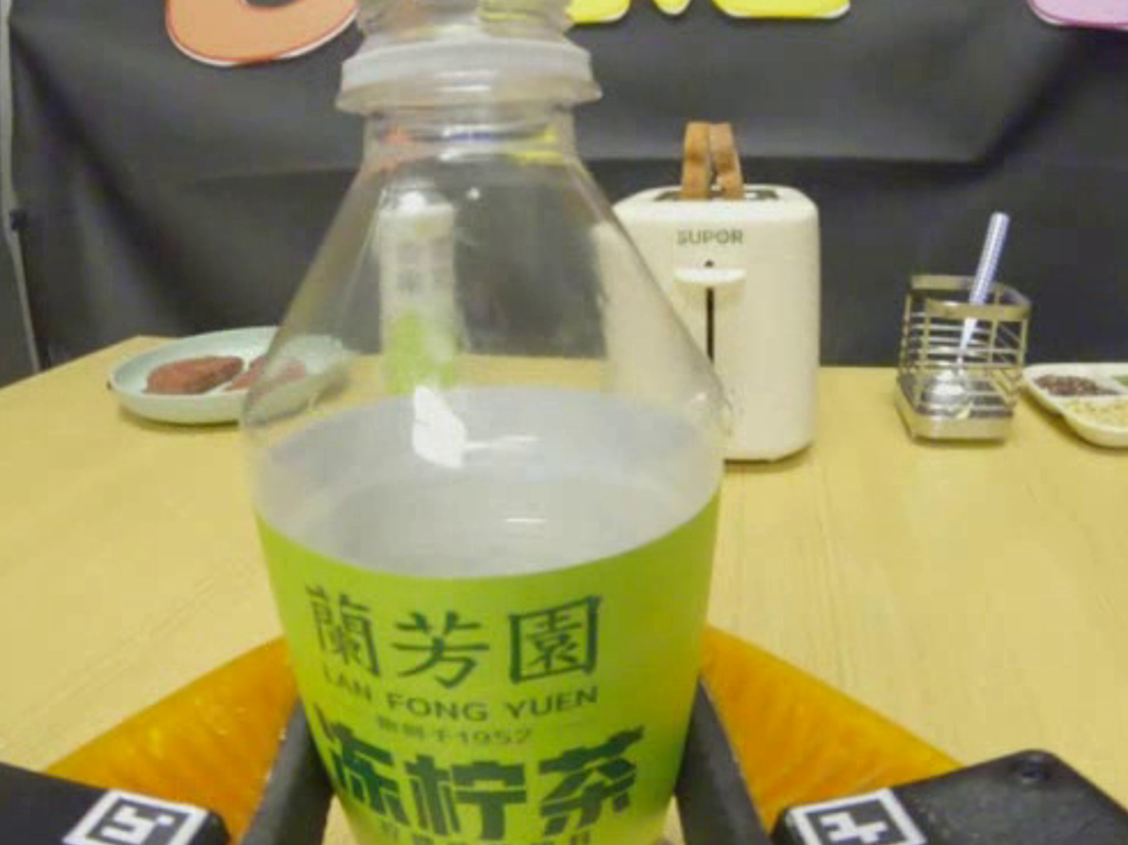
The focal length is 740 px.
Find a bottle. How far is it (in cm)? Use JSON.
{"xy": [483, 407], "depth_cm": 8.4}
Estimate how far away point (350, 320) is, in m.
0.090
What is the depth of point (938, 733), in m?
0.187
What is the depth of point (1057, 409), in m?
0.430
